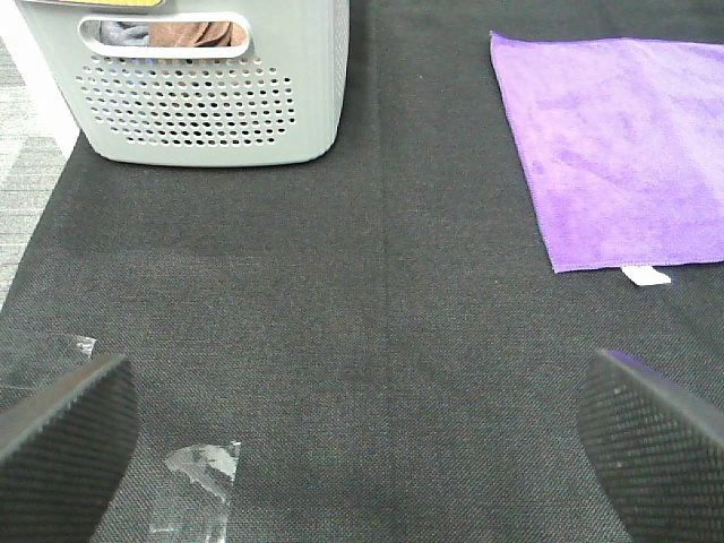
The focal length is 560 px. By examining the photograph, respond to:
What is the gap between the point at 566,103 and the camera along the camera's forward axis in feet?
1.895

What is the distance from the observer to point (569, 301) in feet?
1.398

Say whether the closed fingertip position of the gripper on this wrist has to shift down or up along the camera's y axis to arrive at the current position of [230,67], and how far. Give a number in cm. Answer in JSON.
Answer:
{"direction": "up", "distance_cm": 16.5}

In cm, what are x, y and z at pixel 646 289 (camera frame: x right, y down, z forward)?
(22.1, 3.3, 43.4)

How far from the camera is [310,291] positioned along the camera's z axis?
0.425 meters

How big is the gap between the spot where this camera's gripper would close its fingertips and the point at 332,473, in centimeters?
24.4

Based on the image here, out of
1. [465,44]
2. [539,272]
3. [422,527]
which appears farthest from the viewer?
[465,44]

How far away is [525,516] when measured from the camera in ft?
1.075

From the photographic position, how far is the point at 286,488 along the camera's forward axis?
33.5cm

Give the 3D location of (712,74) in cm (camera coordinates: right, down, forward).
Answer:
(38.4, -18.8, 61.4)

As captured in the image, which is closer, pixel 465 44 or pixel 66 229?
pixel 66 229

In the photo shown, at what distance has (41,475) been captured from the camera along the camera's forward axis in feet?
0.286

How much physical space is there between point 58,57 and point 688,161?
0.537 metres

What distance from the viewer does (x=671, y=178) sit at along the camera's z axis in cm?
51.1

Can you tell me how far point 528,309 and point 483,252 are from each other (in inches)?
2.35

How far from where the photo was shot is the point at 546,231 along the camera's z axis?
469mm

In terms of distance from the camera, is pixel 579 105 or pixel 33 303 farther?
pixel 579 105

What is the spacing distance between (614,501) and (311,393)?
0.280 metres

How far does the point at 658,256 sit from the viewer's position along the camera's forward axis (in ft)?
1.494

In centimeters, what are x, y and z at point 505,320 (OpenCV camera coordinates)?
(10.7, 5.5, 41.2)

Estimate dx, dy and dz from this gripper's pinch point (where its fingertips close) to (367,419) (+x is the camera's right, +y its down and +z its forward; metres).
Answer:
(0.005, 0.080, 0.241)

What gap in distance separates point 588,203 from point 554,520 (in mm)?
272

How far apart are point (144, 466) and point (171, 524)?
40 mm

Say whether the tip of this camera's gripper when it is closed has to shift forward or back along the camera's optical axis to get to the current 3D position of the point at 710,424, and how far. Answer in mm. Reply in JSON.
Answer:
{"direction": "back", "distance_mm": 34}

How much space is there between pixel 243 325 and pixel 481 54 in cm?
42.0

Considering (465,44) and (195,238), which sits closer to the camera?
(195,238)

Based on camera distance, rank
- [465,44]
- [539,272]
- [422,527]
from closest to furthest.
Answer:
[422,527] < [539,272] < [465,44]
